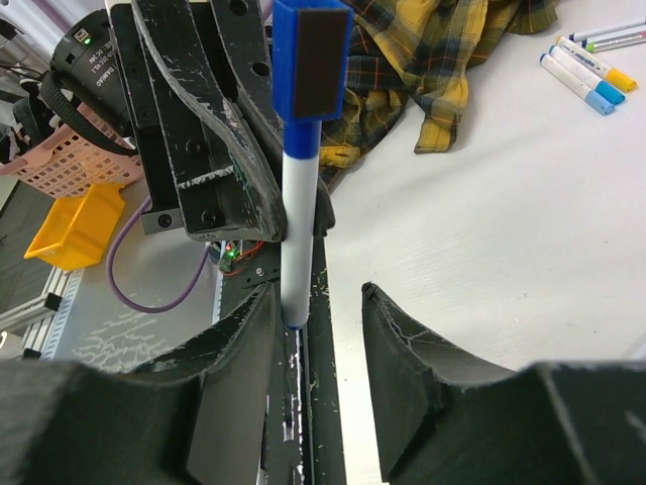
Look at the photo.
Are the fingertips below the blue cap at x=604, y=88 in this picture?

Yes.

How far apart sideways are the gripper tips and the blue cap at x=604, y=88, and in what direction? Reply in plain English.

29.6 cm to the right, roughly.

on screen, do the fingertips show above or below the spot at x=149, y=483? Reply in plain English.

In the photo, the fingertips are above the spot at x=149, y=483.

